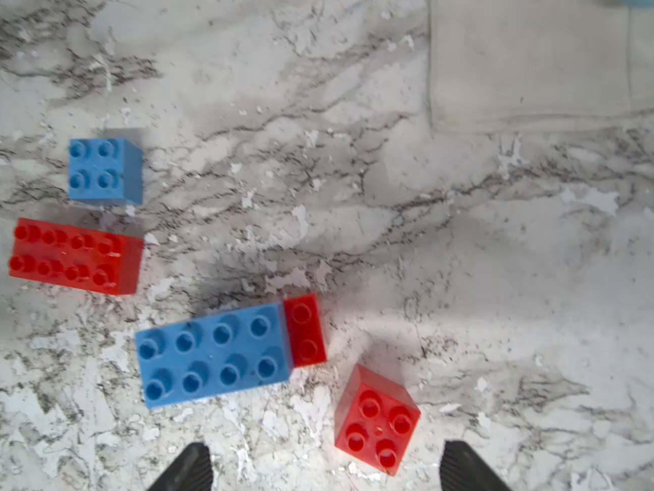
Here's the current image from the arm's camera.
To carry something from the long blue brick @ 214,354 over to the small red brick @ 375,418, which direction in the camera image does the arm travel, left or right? right
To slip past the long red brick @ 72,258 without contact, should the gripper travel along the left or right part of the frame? right
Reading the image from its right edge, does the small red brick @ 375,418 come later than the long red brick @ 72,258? no
